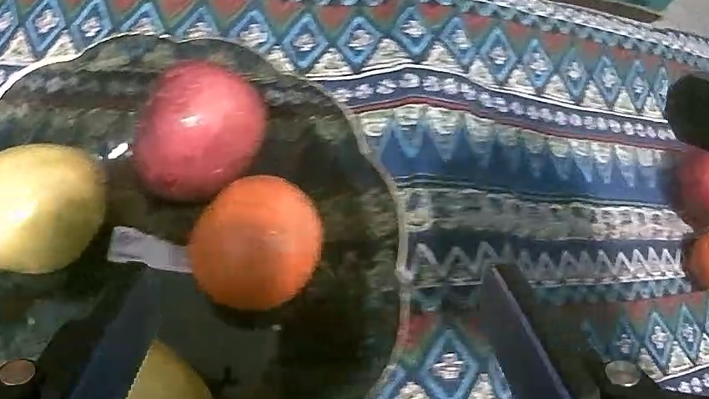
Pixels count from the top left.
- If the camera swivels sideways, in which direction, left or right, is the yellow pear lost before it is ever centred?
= right
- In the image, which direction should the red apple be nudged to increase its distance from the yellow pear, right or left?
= right
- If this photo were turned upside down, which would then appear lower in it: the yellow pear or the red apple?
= the red apple
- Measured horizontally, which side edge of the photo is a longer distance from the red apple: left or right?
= right
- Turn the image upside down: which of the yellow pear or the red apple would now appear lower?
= the red apple
